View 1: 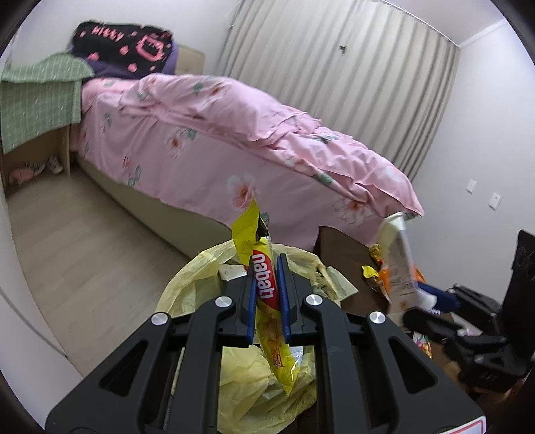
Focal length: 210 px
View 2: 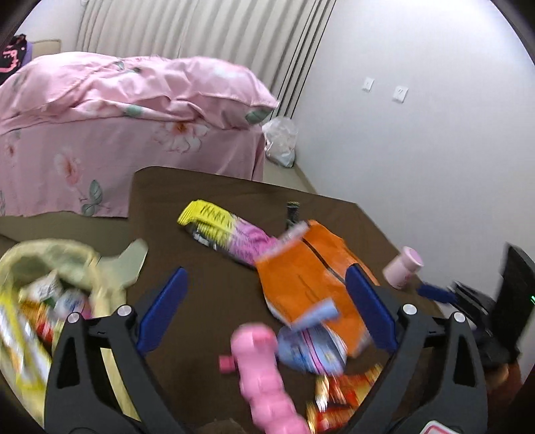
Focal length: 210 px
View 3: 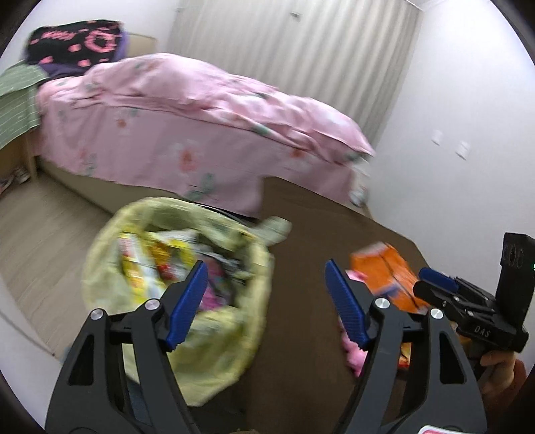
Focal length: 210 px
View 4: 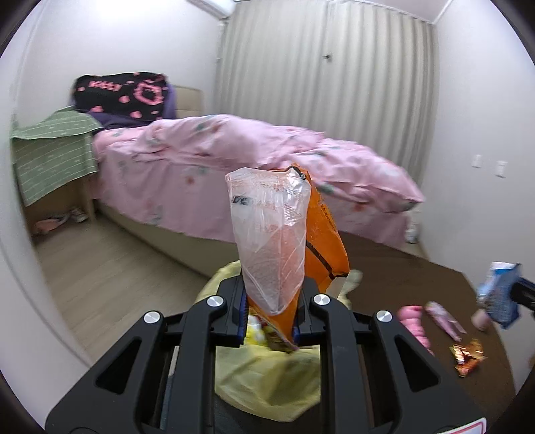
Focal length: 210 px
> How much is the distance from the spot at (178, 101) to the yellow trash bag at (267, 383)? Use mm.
Approximately 2323 mm.
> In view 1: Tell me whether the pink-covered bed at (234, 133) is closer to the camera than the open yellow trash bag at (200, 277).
no
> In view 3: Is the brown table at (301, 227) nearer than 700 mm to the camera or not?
yes
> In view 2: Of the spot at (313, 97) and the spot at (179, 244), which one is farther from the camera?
The spot at (313, 97) is the more distant one.
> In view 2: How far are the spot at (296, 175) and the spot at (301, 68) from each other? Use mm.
approx 1177 mm
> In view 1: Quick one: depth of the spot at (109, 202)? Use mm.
Maybe 901 mm.
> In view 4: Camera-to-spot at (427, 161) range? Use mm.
Somewhere near 1645 mm.
